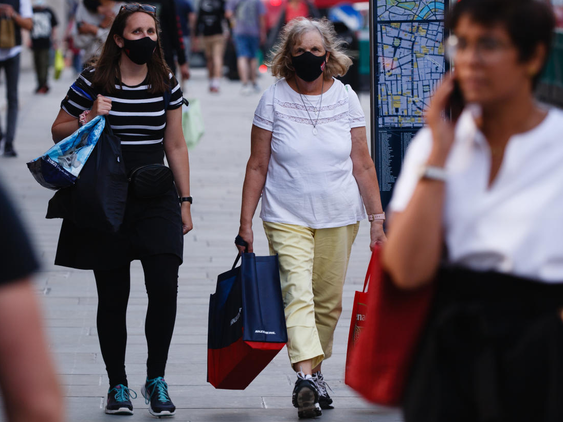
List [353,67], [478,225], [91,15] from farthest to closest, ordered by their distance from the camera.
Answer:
[353,67] → [91,15] → [478,225]

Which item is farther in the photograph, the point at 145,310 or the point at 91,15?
the point at 91,15

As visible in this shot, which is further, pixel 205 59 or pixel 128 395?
pixel 205 59

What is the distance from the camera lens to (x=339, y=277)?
30.2ft

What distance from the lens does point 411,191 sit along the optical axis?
425 centimetres

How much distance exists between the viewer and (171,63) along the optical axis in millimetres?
18160

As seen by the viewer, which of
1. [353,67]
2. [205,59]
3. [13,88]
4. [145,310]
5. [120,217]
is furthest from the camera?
[205,59]

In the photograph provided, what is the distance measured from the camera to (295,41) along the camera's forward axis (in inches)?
353

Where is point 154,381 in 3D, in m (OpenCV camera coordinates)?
(-0.53, 0.72, 8.64)

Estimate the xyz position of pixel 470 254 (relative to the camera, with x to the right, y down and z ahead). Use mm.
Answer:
(388, 90, 4221)

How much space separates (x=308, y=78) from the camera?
8.91 meters

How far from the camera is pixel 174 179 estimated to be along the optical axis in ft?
29.1

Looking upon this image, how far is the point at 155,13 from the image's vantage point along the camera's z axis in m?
9.06

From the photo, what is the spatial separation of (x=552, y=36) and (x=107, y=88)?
4323 mm

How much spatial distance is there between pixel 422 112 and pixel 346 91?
118cm

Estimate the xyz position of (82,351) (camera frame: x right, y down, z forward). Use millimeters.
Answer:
(-1017, 720, 10496)

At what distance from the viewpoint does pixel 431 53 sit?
10091 millimetres

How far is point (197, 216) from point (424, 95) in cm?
782

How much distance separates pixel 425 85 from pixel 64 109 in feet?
7.28

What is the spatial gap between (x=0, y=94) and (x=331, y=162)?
29741mm

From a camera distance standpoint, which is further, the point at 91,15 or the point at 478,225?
the point at 91,15

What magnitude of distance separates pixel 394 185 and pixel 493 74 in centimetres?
636

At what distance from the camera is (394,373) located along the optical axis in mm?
4456
